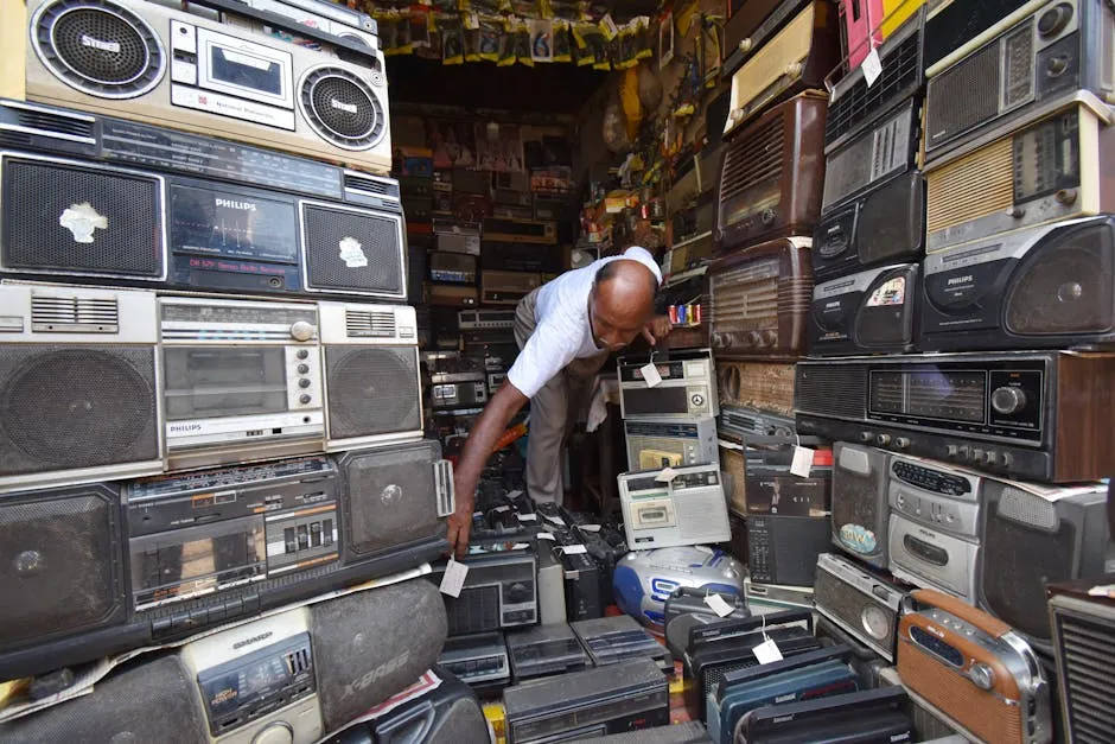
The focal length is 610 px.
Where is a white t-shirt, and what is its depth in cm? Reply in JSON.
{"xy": [564, 324], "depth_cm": 170.3}
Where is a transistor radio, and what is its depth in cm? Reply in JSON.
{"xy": [772, 175], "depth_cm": 148.5}
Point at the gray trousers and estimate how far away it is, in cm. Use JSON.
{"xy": [553, 411], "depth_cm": 216.8}
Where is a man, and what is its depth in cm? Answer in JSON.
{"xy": [560, 368], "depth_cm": 177.8}
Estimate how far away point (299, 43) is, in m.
1.099
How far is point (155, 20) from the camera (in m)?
0.955
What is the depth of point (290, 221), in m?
1.056
